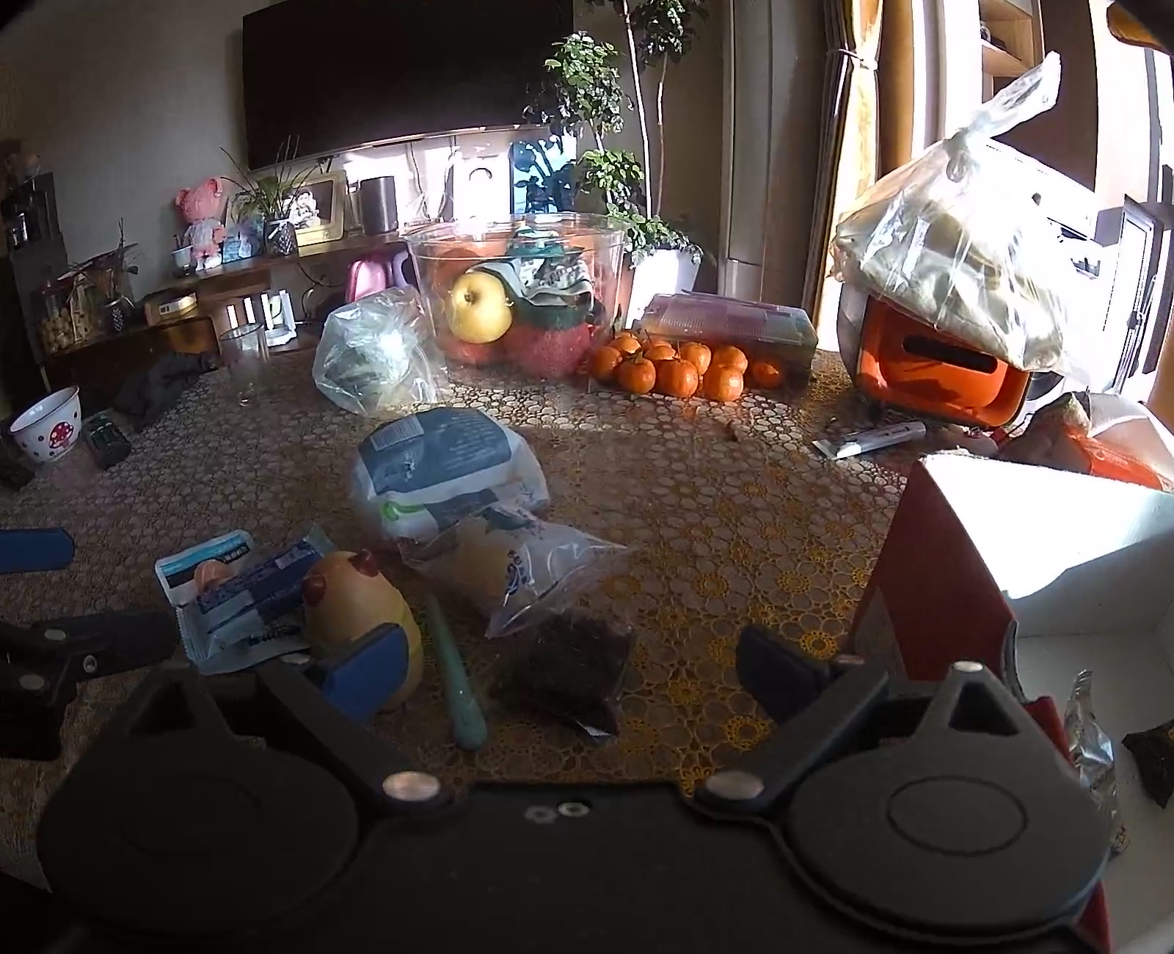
**Question:** Would someone who claims the red box at pixel (947, 588) lies left of the image centre be mistaken?
**Answer:** Yes

**Question:** If each half of the frame held a separate inventory, which half's inventory, left or right, would be missing the red box at pixel (947, 588)?
**Answer:** Left

